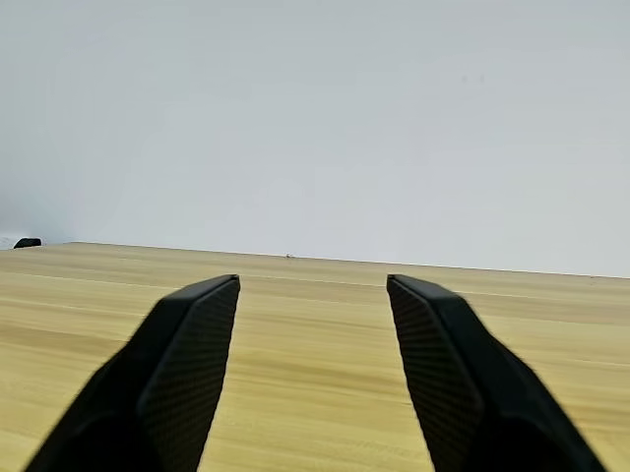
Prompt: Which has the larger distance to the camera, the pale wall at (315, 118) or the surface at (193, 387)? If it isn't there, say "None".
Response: The pale wall at (315, 118)

